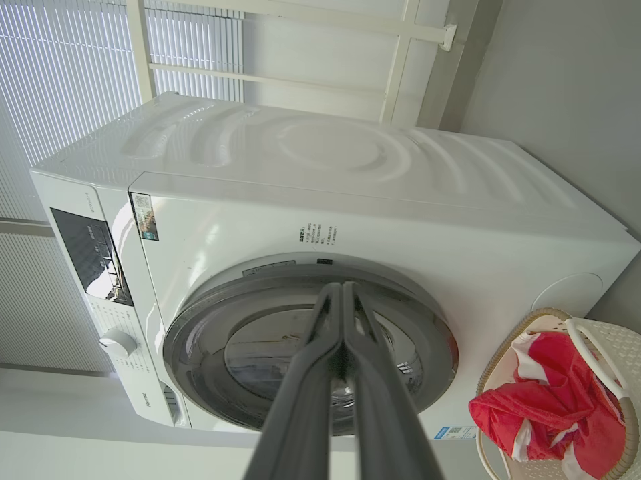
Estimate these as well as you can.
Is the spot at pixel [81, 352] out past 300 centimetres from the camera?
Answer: nope
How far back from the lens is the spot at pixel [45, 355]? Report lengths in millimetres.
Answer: Depth: 1960 millimetres.
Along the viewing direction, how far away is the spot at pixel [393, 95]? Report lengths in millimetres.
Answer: Roughly 1138 millimetres from the viewpoint.
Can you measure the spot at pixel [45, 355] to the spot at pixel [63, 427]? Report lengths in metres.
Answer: It comes to 0.476 metres.
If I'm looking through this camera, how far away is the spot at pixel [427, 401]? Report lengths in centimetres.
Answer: About 58.4 centimetres from the camera.
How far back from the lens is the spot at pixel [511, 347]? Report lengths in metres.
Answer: About 0.531 metres.
